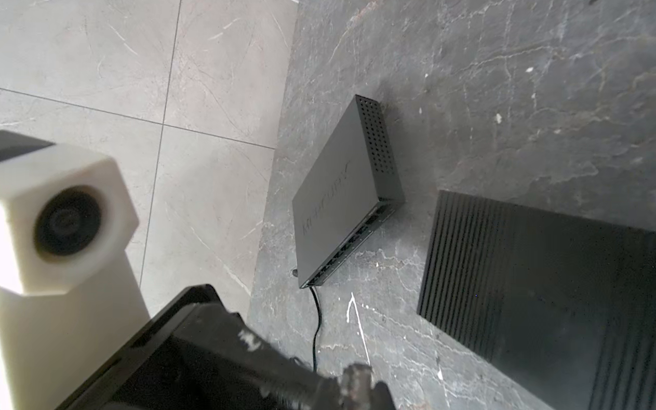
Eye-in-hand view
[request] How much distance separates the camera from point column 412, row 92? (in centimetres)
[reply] approximately 26.4 centimetres
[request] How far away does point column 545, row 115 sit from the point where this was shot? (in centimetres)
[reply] approximately 16.1 centimetres
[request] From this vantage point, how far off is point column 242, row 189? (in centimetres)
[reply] approximately 70.0 centimetres
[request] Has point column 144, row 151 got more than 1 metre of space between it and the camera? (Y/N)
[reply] N
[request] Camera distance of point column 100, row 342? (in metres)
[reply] approximately 0.136 metres
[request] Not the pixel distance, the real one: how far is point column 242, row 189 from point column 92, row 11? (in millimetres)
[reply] approximately 349 millimetres
